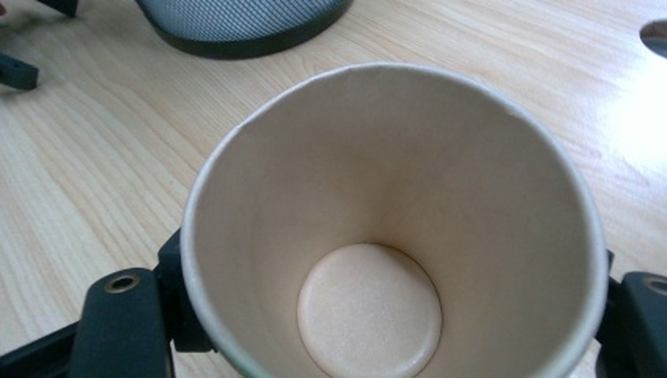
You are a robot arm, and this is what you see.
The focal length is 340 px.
Measured point to point, the empty cup @ (378,237) and point (356,325) are 0.04 m apart.
The empty cup @ (378,237) is at a depth of 0.16 m.
The vector from point (351,309) to point (365,38) has a length of 0.21 m.
